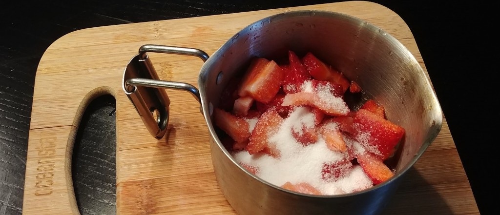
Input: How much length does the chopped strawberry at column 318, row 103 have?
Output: Best guess, 3.0 centimetres.
